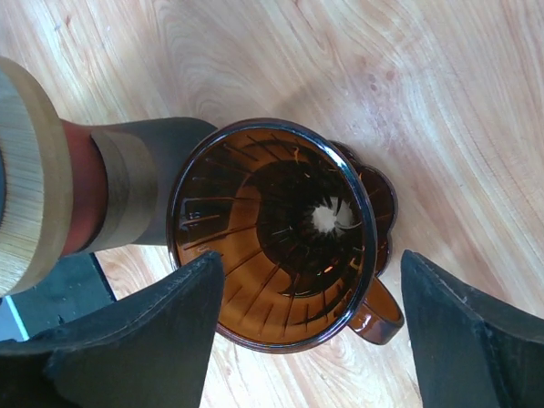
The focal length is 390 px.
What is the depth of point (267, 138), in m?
0.178
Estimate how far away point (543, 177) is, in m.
0.201
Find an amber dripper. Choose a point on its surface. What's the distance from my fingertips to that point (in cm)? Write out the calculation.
Where the fingertips would meet: at (296, 263), depth ≈ 14.9 cm
Amber dripper: at (269, 179), depth ≈ 22.5 cm
Ahead = object depth - fingertip depth = 22.5 - 14.9 = 7.6 cm
Right of the fingertips ≈ -1.9 cm
Down from the fingertips ≈ -3.9 cm
Distance = √(ahead² + right² + down²) = √(7.6² + (-1.9)² + (-3.9)²) = 8.8 cm
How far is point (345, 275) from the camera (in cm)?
19.7
